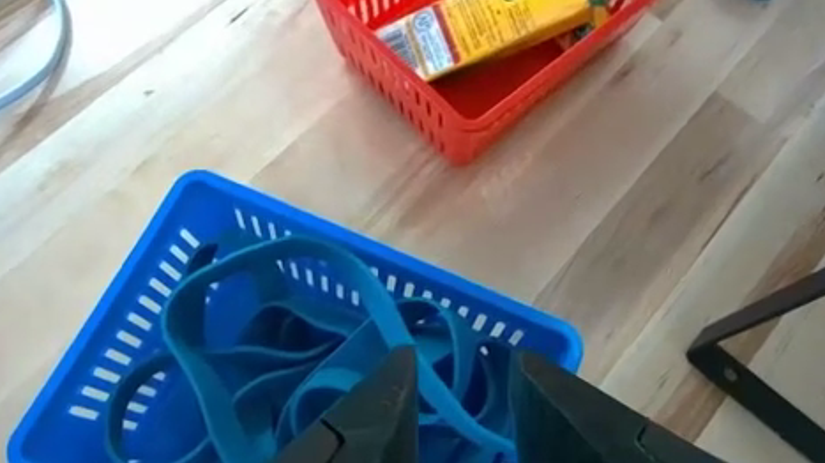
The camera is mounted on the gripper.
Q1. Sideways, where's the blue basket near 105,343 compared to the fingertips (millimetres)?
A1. Should be 112 mm to the left.

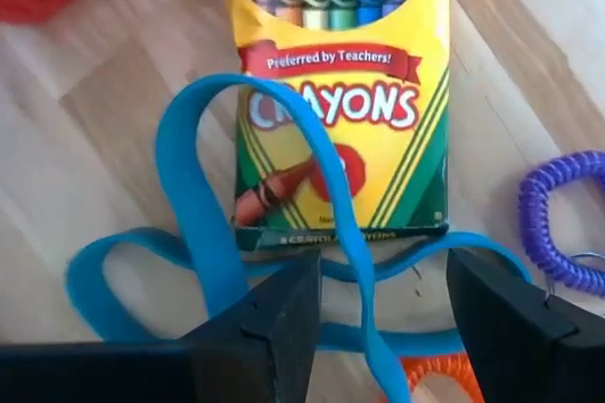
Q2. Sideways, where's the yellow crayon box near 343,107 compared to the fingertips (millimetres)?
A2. Should be 14 mm to the left.

